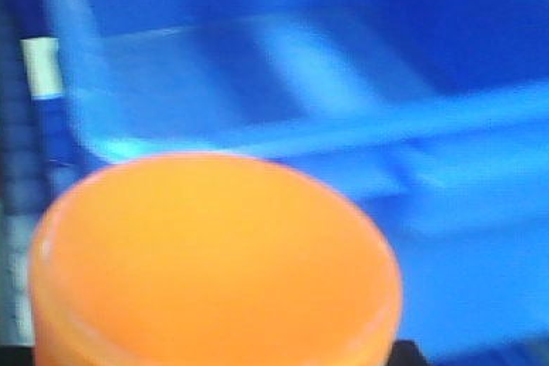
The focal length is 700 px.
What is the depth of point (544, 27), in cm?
43.9
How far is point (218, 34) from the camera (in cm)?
62.2
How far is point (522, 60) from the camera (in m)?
0.460
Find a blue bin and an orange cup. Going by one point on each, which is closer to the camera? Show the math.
Blue bin: at (338, 95), depth ≈ 55.1 cm
Orange cup: at (211, 334), depth ≈ 7.8 cm
Depths: 7.8 < 55.1
Closer: orange cup
